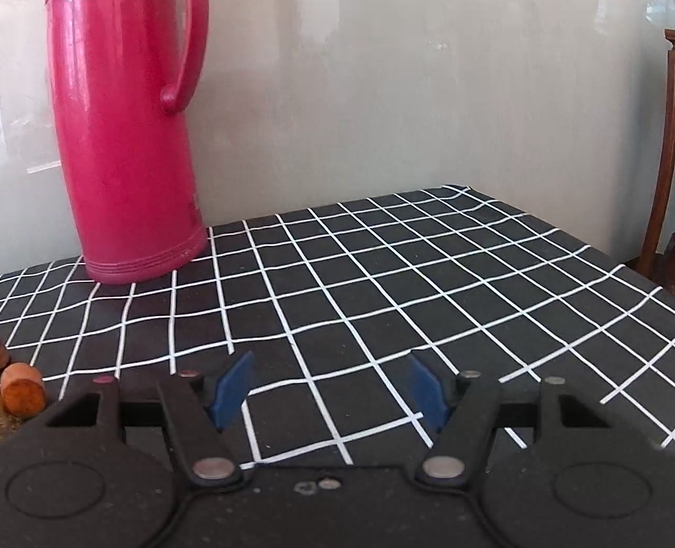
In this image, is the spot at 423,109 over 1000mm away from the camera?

no

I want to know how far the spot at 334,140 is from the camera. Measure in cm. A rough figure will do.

46cm

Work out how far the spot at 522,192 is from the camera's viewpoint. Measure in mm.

596mm

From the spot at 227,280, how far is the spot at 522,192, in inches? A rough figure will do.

20in

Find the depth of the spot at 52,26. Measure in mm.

215mm

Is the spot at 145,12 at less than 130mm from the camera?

no

